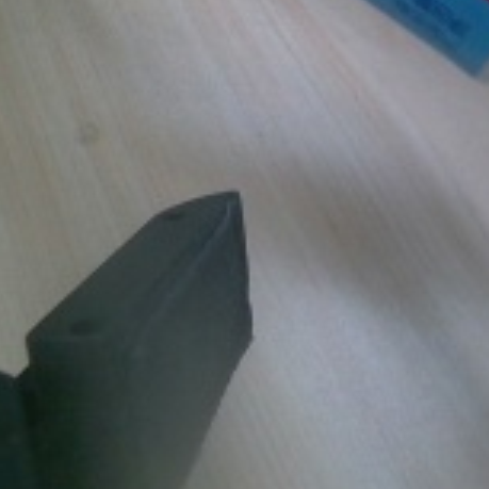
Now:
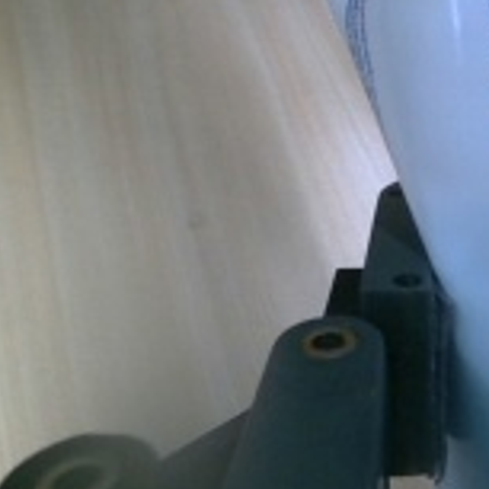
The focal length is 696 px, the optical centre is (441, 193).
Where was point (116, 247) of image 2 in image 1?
out of view
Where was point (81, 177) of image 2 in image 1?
out of view
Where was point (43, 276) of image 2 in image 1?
out of view
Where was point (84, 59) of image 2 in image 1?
out of view
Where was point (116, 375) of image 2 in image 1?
[4, 320]
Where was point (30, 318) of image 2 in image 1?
out of view
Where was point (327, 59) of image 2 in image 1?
out of view
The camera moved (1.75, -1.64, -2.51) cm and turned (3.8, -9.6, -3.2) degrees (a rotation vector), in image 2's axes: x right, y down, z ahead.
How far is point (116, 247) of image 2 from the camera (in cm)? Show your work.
In image 1: out of view, so can't triangulate
Depth by eye ≈ 21.4 cm
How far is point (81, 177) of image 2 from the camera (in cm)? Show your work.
In image 1: out of view, so can't triangulate
Depth by eye ≈ 22.6 cm
